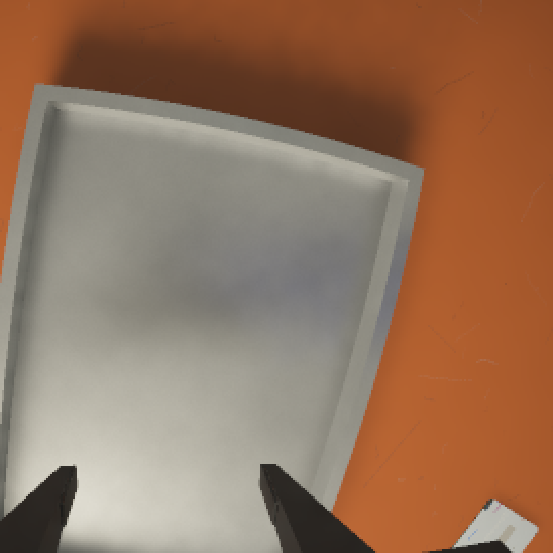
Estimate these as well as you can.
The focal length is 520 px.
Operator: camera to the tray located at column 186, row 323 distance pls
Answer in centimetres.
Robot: 21 cm
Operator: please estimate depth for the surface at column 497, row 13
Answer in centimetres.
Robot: 22 cm
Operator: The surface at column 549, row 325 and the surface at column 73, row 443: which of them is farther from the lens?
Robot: The surface at column 549, row 325
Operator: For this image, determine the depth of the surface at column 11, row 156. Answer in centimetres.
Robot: 19 cm
